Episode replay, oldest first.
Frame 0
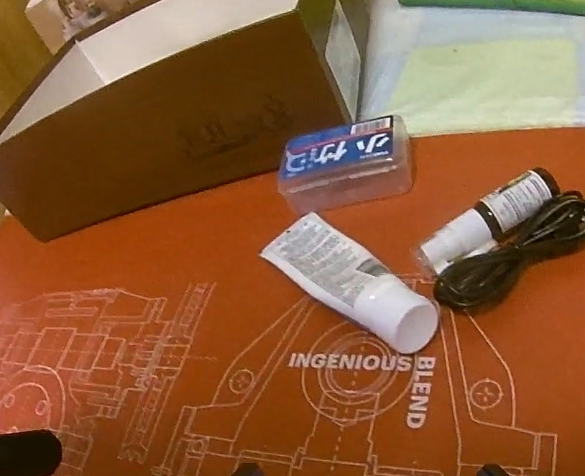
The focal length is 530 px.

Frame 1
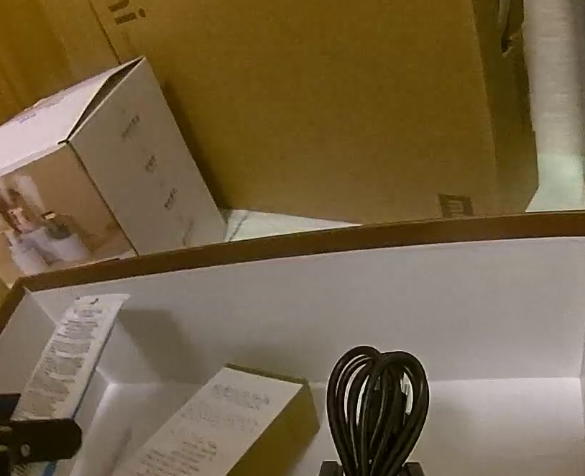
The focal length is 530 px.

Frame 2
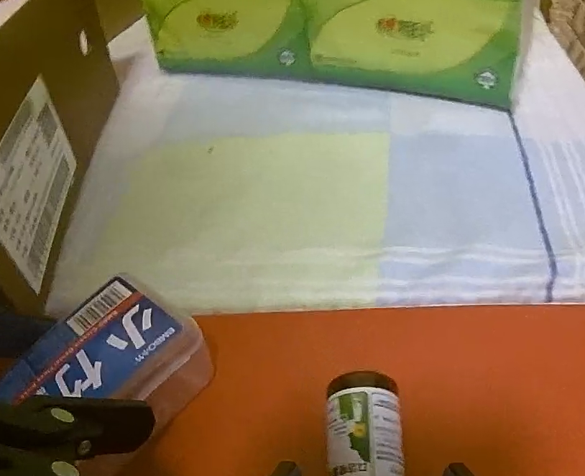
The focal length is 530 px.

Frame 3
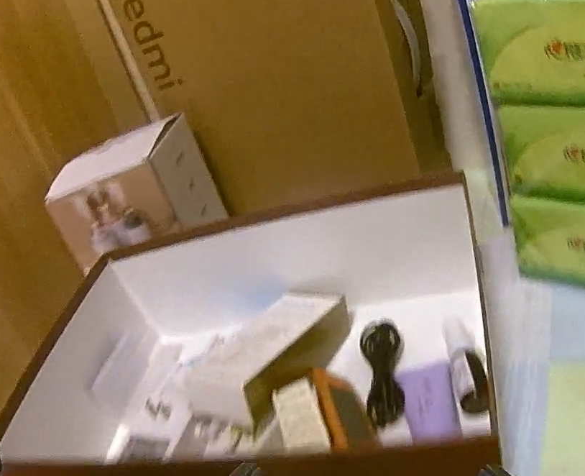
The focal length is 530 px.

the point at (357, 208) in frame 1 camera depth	415mm
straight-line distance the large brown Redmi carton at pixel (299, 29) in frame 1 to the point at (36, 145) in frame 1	179mm
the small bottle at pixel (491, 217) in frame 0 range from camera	268mm
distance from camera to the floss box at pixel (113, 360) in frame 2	177mm
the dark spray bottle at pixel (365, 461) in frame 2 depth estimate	125mm
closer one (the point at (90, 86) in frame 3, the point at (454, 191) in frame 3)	The point at (454, 191) in frame 3
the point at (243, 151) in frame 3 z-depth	611mm
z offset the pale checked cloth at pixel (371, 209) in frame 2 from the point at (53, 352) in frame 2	73mm
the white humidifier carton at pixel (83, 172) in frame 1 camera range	309mm
